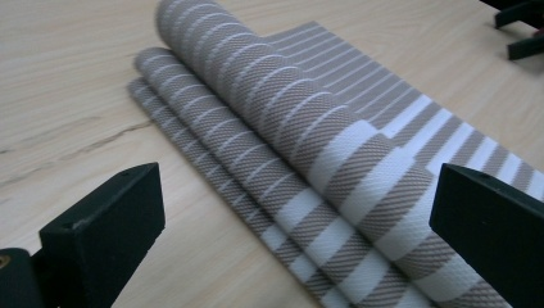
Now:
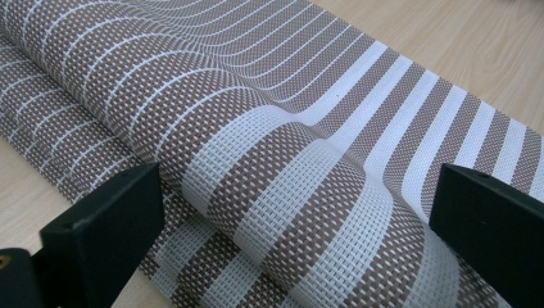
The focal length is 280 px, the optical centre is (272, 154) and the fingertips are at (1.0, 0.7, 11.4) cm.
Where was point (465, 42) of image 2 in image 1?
[496, 105]
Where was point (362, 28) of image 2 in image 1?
[411, 83]
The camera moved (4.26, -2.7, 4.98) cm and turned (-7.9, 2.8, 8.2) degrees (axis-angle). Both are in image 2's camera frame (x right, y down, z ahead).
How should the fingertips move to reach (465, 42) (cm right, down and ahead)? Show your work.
Match in image 1: (496, 105)
Lens distortion: small
Without the rotation = (496, 105) rotated by (7.9, -2.8, -8.2) degrees = (471, 36)
Parallax in x = 471 - 465 = 6 px, too small to triangulate
Depth ≈ 25.4 cm
Right of the camera ≈ 17.7 cm
Down from the camera ≈ -10.2 cm
From the fingertips = (right, down, depth) - fingertips = (17.7, -10.2, 25.4) - (1.0, 0.7, 11.4) = (16.7, -10.9, 14.0) cm
If I closed now, would that point be between the fingertips? no
